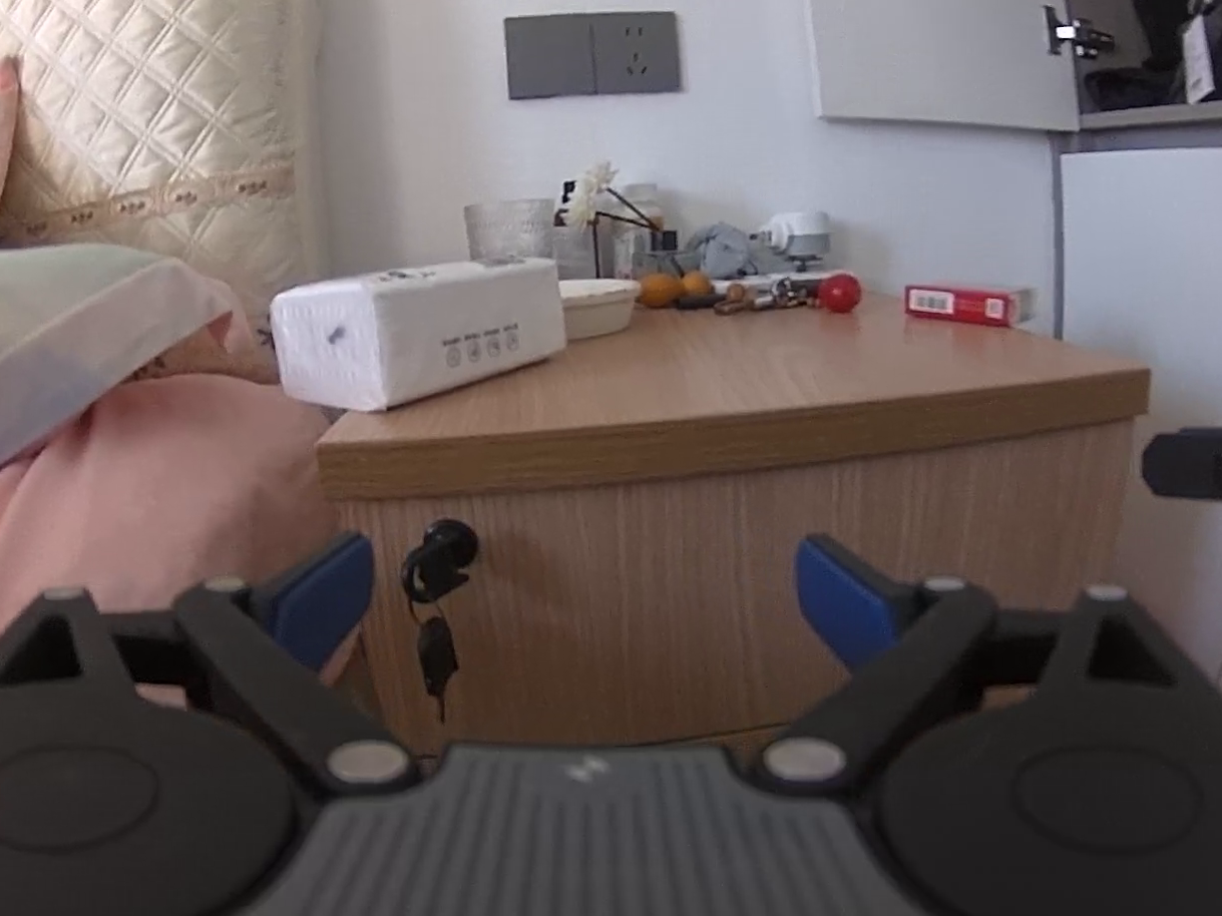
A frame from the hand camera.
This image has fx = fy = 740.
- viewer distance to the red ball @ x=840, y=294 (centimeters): 52.4
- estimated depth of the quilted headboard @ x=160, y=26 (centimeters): 51.7
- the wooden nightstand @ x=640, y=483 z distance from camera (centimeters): 30.1
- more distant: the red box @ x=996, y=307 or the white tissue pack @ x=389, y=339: red box
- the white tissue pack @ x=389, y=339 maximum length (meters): 0.157
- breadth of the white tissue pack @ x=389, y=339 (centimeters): 5.8
